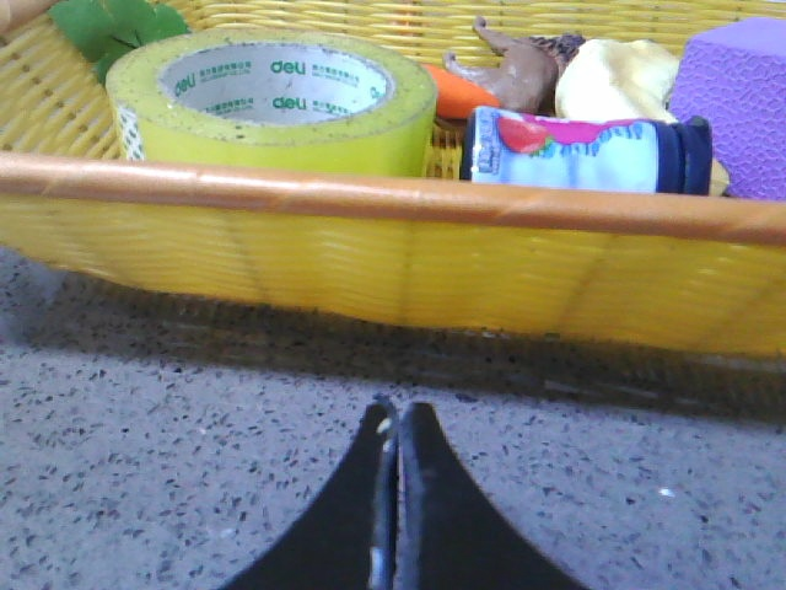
With the small bottle at x=583, y=150 as the reference, the purple block at x=737, y=103 lies to the right in the picture.
The photo shows the purple block at x=737, y=103, relative to the tape at x=276, y=103, on the right.
